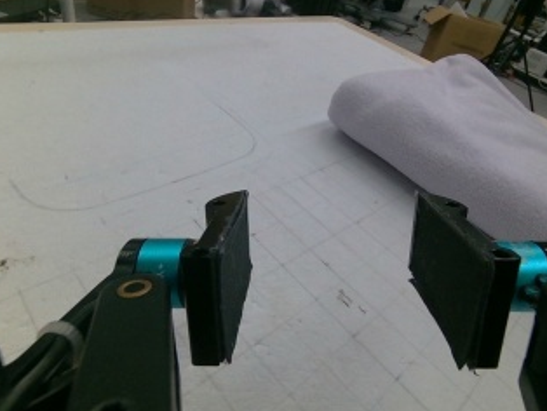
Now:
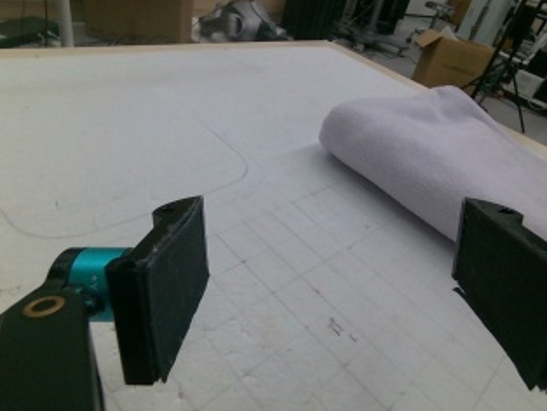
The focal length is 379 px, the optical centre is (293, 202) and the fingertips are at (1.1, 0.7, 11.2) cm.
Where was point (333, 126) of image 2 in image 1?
[342, 101]
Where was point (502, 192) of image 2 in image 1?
[516, 170]
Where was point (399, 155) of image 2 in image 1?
[410, 132]
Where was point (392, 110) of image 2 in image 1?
[403, 85]
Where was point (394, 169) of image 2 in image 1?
[404, 145]
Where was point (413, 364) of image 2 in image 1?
[422, 335]
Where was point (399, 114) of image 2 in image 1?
[411, 88]
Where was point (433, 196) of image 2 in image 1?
[446, 173]
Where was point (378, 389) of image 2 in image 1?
[387, 358]
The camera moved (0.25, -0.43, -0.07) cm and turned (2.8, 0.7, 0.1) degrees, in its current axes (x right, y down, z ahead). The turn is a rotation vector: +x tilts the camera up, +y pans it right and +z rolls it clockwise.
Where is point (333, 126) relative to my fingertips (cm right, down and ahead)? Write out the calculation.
In image 1: (342, 101)
Lens distortion: small
Corrected for the turn = (342, 101) rotated by (-2.8, -0.7, -0.1) degrees = (337, 121)
Parallax in y = 121 − 126 = -5 px, too small to triangulate
Depth by eye ≈ 27.5 cm
Right of the camera = (x − centre x) × depth ÷ focal length = (333 − 293) × 27.5 ÷ 379 = 2.9 cm
Down from the camera = (y − centre y) × depth ÷ focal length = (126 − 202) × 27.5 ÷ 379 = -5.5 cm
Offset = (right, down, depth) − fingertips = (2.9, -5.5, 27.5) − (1.1, 0.7, 11.2) = (1.8, -6.2, 16.3) cm
Between the fingers? no
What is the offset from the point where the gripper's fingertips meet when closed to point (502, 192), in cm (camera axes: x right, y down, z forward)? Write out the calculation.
In image 1: (516, 170)
Lens distortion: small
Corrected for the turn = (516, 170) rotated by (-2.8, -0.7, -0.1) degrees = (509, 188)
Parallax in x = 509 − 502 = 7 px, too small to triangulate
Depth by eye ≈ 23.2 cm
Right of the camera = (x − centre x) × depth ÷ focal length = (502 − 293) × 23.2 ÷ 379 = 12.8 cm
Down from the camera = (y − centre y) × depth ÷ focal length = (192 − 202) × 23.2 ÷ 379 = -0.6 cm
Offset = (right, down, depth) − fingertips = (12.8, -0.6, 23.2) − (1.1, 0.7, 11.2) = (11.7, -1.3, 12.0) cm
Between the fingers? no
